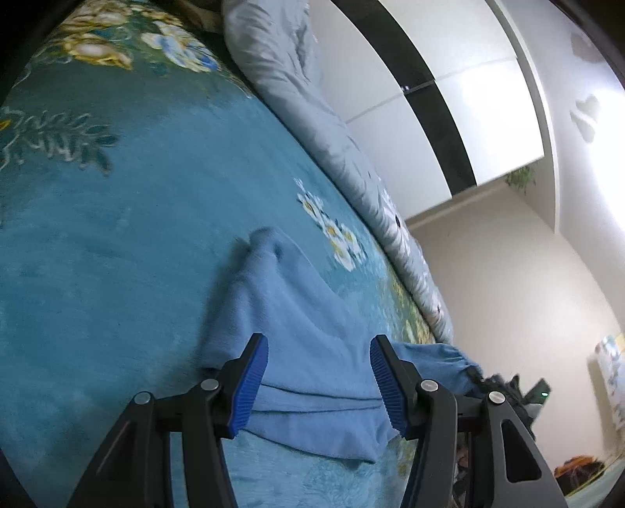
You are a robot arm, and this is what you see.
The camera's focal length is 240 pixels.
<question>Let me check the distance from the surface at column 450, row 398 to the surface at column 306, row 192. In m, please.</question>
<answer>0.389</answer>
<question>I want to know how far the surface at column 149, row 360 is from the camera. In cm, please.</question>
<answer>9.8</answer>
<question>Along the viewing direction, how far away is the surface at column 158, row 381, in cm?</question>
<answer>9.7</answer>
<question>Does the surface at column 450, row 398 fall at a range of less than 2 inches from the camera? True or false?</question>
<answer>false</answer>
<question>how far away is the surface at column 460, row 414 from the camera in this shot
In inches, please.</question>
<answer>2.5</answer>
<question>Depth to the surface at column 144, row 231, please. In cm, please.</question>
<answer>12.3</answer>
